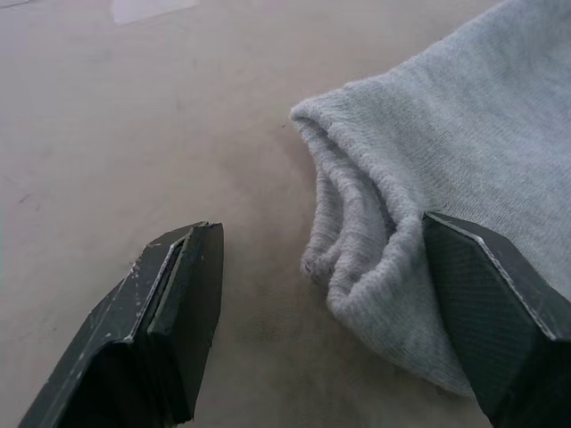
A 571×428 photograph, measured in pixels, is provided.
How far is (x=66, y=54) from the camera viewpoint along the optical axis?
0.155 m

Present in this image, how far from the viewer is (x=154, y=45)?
0.526ft

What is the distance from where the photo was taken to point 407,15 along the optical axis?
18.0 centimetres

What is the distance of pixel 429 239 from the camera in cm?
8.7

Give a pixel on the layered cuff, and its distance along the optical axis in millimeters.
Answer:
(358, 205), 90 millimeters

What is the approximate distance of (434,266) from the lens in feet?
0.279

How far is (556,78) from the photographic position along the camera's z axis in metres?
0.143

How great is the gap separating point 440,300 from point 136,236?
0.084 meters

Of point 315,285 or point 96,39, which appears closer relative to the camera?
point 315,285

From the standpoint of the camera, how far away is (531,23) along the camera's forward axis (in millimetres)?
143

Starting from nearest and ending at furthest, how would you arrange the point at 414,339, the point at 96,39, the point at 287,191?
the point at 414,339
the point at 287,191
the point at 96,39

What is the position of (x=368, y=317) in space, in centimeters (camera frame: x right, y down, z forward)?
(1.8, 2.3, 7.5)

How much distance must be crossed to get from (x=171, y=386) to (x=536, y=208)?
11.3 centimetres

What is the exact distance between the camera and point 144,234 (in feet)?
0.341

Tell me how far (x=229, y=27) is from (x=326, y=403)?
0.165 metres

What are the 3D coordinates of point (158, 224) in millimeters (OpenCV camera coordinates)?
(-38, 4, 106)

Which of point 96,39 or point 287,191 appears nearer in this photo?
point 287,191
